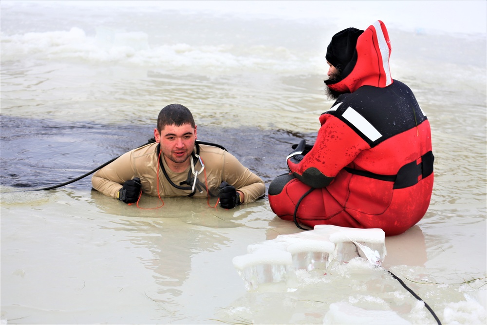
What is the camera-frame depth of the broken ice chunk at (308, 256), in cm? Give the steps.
Opposite edges: (287, 247), (334, 250)
Actual span across the line of sight ~ 30.4 cm
Span in the image = sqrt((334 - 287)**2 + (250 - 247)**2) = 47 px
Focal length ~ 480 px
Distance from the camera = focal length * actual span / span in the image = 480 * 30.4 / 47 = 310.5 cm
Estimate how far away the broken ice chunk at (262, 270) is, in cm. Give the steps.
Opposite edges: (236, 270), (292, 258)
Actual span across the line of sight ~ 33.4 cm
Span in the image = sqrt((292 - 236)**2 + (270 - 258)**2) = 57 px
Distance from the camera = focal length * actual span / span in the image = 480 * 33.4 / 57 = 281.3 cm
